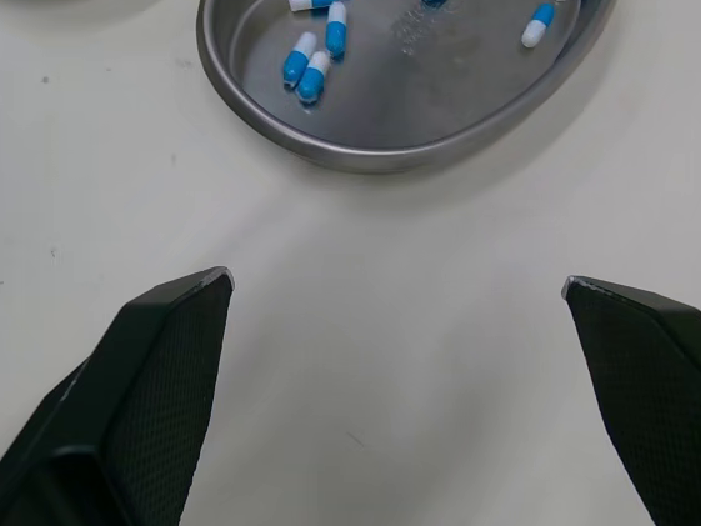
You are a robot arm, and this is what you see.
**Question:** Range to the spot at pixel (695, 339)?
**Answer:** The camera is 6.7 cm from the spot at pixel (695, 339).

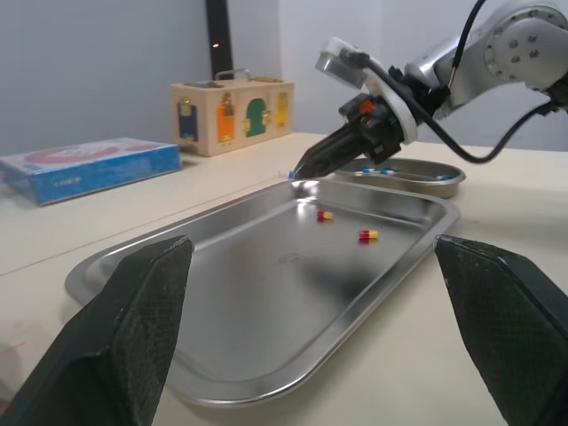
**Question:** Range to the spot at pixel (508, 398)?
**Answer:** The camera is 7.2 cm from the spot at pixel (508, 398).

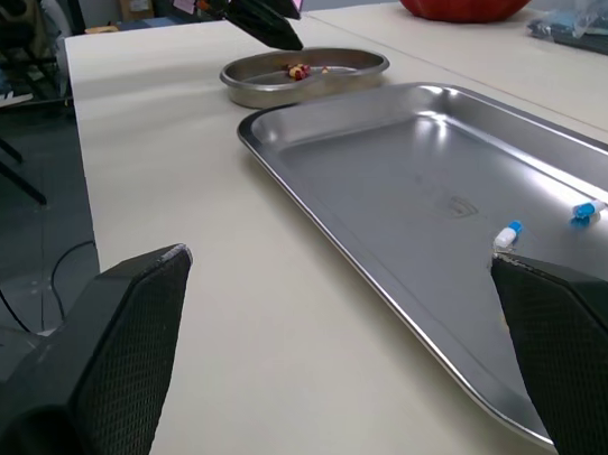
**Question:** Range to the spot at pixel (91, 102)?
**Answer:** The camera is 44.3 cm from the spot at pixel (91, 102).

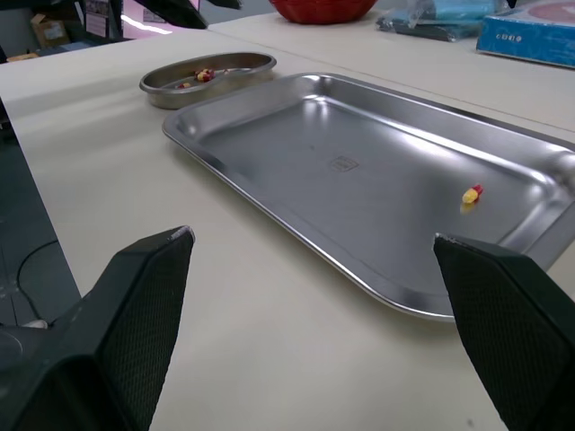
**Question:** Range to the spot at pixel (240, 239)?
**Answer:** The camera is 22.3 cm from the spot at pixel (240, 239).

